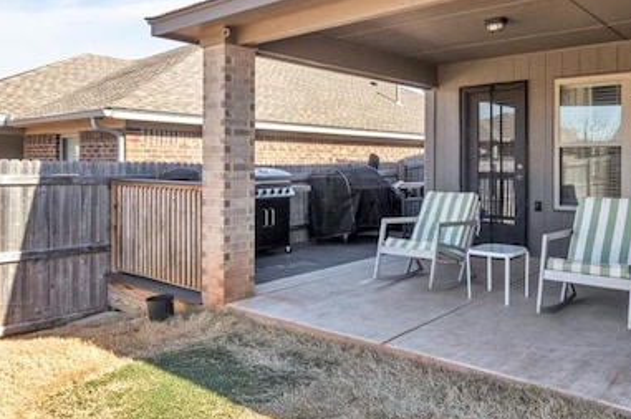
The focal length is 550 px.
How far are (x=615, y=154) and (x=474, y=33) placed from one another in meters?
2.26

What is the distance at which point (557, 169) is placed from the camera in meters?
6.55

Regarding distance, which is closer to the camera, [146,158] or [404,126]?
[146,158]

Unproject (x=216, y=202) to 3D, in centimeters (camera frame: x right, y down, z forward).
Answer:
(-93, -8, 550)

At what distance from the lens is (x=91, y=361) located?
4.57 metres

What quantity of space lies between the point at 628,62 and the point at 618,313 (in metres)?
3.10

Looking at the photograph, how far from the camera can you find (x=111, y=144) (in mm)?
10824

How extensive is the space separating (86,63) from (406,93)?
9.76 m

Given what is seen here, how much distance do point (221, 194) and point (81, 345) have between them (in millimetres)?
1697

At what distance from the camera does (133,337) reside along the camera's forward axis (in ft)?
16.7

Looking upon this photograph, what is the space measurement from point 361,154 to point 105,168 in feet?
28.9

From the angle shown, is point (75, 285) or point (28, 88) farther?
point (28, 88)

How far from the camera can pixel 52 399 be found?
393 centimetres

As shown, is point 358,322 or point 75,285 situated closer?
point 358,322

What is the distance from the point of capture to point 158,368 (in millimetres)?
4227

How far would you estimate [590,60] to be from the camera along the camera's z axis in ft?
20.0

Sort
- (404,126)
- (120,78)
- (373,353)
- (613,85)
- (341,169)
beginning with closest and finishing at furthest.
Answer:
(373,353)
(613,85)
(341,169)
(120,78)
(404,126)

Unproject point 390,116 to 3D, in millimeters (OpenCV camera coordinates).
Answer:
(2200, -2717, 15779)

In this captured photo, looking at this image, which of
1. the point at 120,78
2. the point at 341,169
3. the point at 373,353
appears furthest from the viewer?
the point at 120,78

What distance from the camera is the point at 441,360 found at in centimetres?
368

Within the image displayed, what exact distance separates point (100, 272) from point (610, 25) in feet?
20.7

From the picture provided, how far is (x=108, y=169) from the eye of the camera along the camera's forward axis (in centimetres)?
703

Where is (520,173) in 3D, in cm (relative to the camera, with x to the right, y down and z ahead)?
(270, -48, 692)
